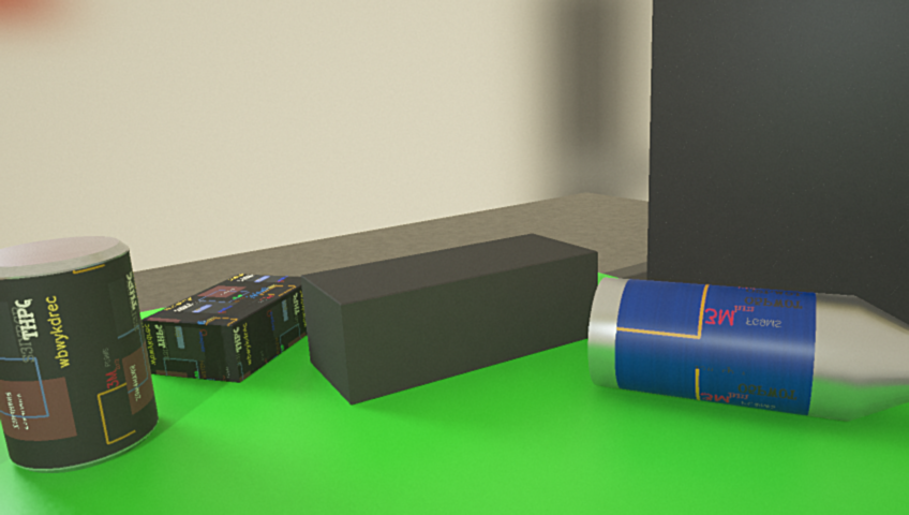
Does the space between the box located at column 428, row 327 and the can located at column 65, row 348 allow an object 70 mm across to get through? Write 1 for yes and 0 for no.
1
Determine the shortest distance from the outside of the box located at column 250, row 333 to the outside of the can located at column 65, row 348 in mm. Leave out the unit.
46
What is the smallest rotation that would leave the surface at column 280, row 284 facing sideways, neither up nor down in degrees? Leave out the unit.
90
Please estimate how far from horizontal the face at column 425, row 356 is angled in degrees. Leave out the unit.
90
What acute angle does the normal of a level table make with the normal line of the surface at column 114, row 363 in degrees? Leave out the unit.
90
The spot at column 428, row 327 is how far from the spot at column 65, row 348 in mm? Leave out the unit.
195
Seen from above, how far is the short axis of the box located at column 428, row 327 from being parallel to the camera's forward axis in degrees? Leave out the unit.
29
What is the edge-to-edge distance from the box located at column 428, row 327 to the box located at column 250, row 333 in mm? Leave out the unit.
30
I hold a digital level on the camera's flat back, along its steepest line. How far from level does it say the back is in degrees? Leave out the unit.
76
